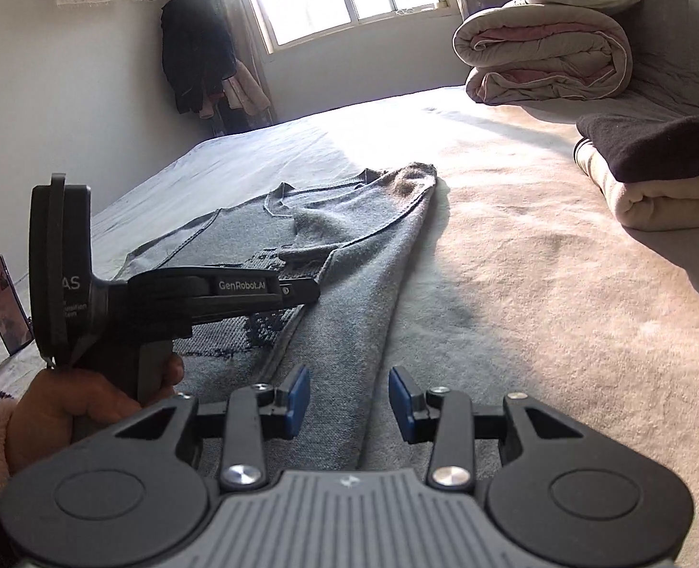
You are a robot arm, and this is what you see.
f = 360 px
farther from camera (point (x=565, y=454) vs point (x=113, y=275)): Point (x=113, y=275)
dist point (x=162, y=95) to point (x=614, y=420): 2.815 m
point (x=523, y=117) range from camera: 0.604 m
